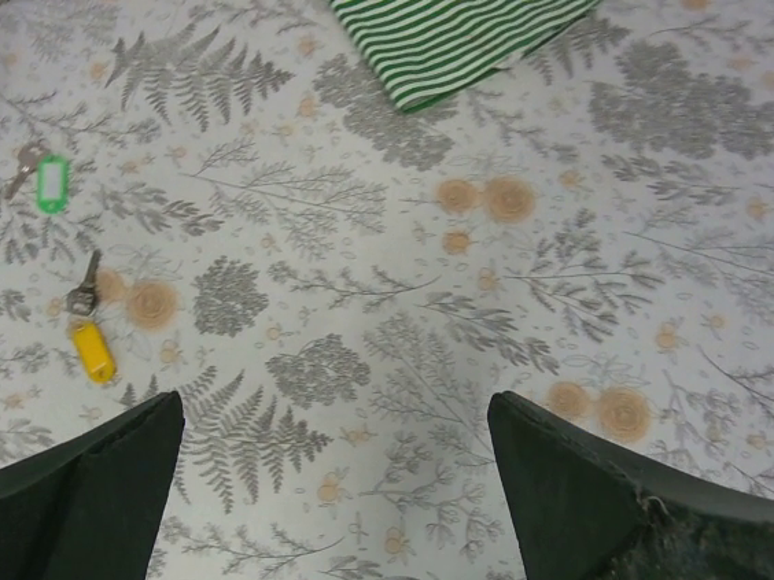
Moving the yellow key at (89, 342) which way, right or left, would make it more off-centre in the picture? Answer: left
If someone looks at a mirrored copy of this photo, which side, left or right, should they search for the yellow key at (89, 342)? Answer: right
